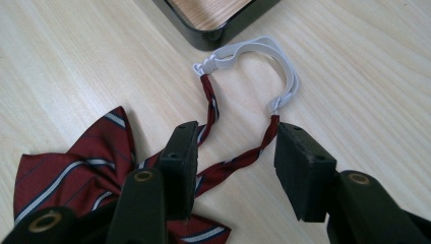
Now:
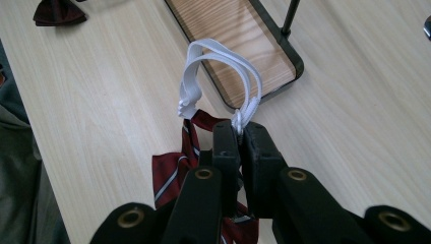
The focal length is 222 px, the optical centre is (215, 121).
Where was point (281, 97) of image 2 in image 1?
[269, 15]
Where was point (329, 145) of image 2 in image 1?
[352, 71]
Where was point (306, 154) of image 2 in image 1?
[321, 89]
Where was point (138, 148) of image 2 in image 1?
[70, 129]
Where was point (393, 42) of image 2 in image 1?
out of view
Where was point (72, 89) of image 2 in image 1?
out of view
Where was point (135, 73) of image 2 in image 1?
[47, 19]
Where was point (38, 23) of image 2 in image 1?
out of view
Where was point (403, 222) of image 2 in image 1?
on the gripper
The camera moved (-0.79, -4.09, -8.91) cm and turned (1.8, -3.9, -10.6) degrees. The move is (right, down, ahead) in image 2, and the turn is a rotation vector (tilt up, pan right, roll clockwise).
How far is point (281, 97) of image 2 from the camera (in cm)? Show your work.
Same point in image 1: (269, 15)
Lens distortion: small
Without the rotation = (269, 15) rotated by (-1.8, 3.9, 10.6) degrees = (303, 34)
Shift in y = 34 - 97 = -63 px
Pixels from centre = 34 - 121 = -87 px
Depth = (focal length × move down - pixels from centre × move ahead) / shift = (222 × (-4.09) - (-87) × (-8.91)) / (-63) = (-907.98 - 775.17) / (-63) = -1683.15 / (-63) = 26.7 cm
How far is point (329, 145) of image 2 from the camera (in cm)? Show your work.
Same point in image 1: (352, 71)
Lens distortion: small
Without the rotation = (352, 71) rotated by (-1.8, 3.9, 10.6) degrees = (380, 105)
Shift in x = 380 - 329 = 51 px
Pixels from centre = 380 - 215 = 165 px
Depth = (focal length × move right - pixels from centre × move ahead) / shift = (222 × (-0.79) - 165 × (-8.91)) / 51 = (-175.38 - (-1470.15)) / 51 = 1294.77 / 51 = 25.4 cm
